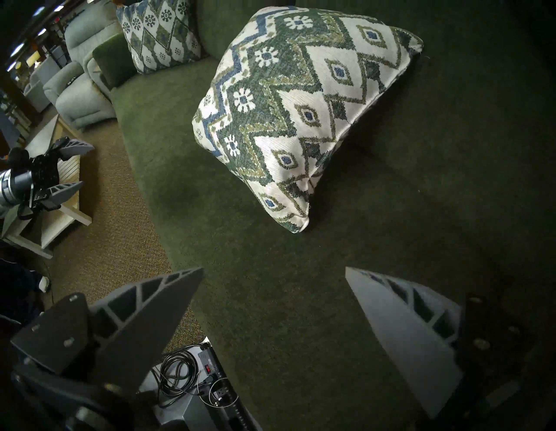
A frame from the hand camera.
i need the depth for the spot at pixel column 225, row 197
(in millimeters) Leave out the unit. 514
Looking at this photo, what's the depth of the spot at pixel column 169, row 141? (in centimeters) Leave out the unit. 66.0
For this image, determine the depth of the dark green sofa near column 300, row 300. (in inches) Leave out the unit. 15.1
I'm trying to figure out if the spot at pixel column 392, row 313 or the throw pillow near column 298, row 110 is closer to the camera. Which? spot at pixel column 392, row 313
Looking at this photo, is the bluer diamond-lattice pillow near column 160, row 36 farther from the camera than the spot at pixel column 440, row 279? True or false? true
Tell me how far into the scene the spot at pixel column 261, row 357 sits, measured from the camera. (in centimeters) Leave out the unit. 35.6
